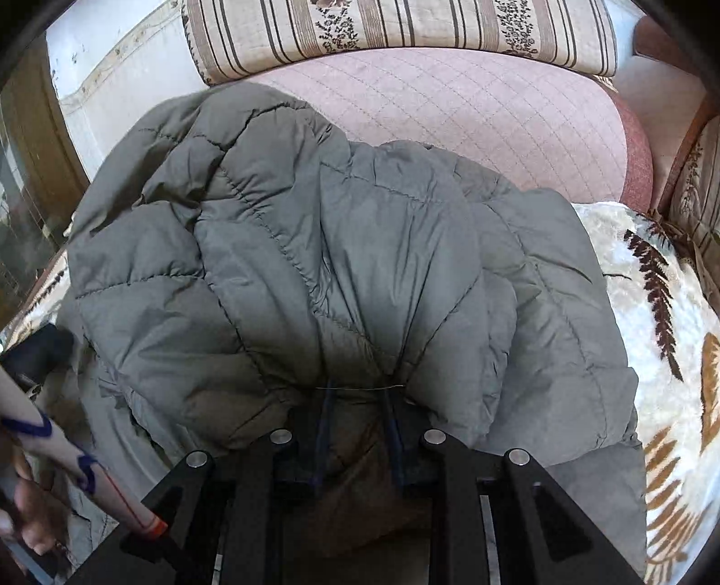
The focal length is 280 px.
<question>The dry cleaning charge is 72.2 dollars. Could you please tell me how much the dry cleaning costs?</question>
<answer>The dry cleaning costs 72.2 dollars.</answer>
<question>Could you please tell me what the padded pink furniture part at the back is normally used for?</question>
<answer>It is normally used for leaning against comfortably while sitting.</answer>
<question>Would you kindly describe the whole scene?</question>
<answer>A black two-fingered gripper is holding a bunched-up, padded grey item in the middle of the view. Behind it are a pink quilted surface with a striped fabric piece on top, and a pale cover with a brown leaf pattern lies to the right. Part of a hand and a white stick-like object with blue and red markings can be seen at the lower left.</answer>
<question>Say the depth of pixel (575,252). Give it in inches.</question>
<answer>About 5.3 inches</answer>
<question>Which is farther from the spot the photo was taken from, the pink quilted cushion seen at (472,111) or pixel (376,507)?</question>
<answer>The pink quilted cushion seen at (472,111)</answer>
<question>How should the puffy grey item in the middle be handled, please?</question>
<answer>Grip the fabric gently, without snagging it.</answer>
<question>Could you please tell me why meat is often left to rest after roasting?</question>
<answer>Resting helps the meat keep its juices when it is sliced.</answer>
